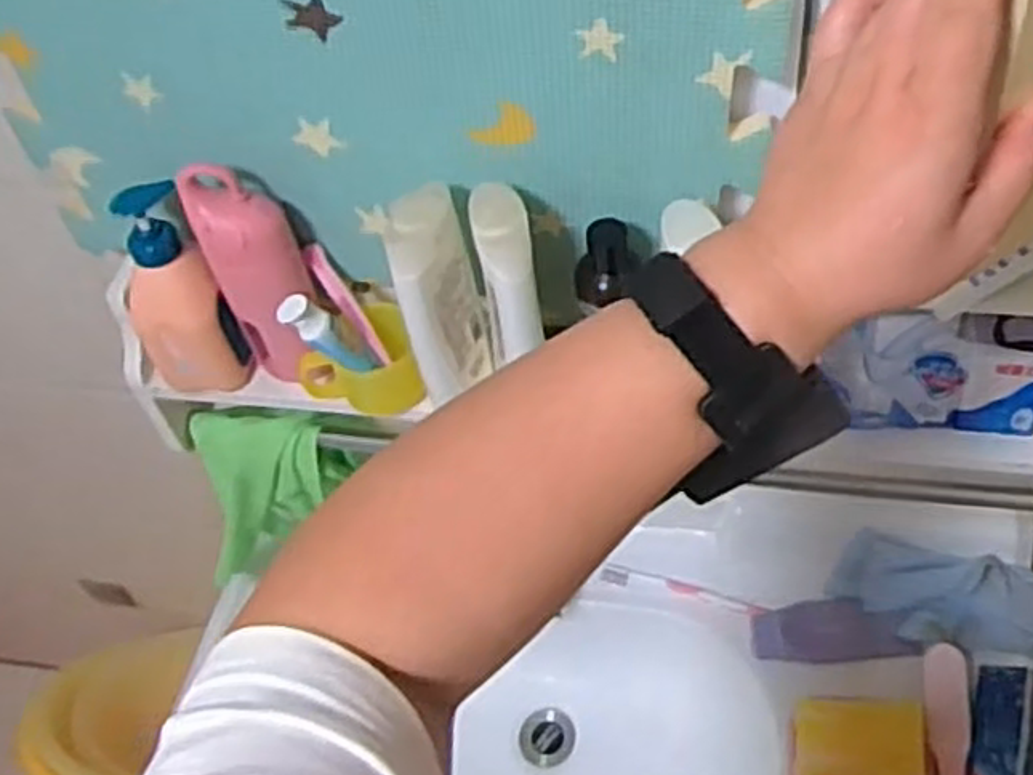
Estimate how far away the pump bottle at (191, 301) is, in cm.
81.3
